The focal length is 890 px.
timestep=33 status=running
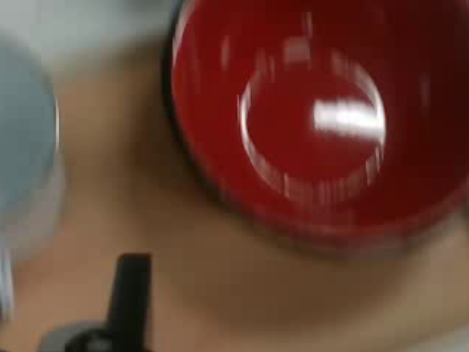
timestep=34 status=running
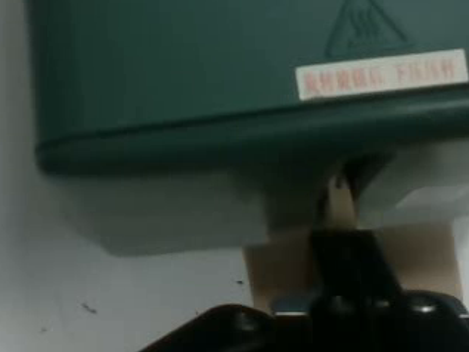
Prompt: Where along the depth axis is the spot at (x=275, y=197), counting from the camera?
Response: It's about 208 millimetres away.

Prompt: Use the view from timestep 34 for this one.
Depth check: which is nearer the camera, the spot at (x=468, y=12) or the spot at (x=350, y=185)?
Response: That would be the spot at (x=468, y=12).

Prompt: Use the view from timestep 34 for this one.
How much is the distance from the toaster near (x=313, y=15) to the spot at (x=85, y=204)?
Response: My estimate is 63 millimetres.

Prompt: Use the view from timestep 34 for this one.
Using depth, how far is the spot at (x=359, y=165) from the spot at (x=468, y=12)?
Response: I get 37 millimetres.

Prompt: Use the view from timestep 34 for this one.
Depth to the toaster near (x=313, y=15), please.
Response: Its depth is about 168 millimetres.

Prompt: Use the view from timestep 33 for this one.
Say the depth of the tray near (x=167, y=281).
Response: Looks like 428 millimetres.

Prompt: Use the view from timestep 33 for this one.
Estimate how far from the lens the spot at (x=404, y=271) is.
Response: 440 millimetres or so.

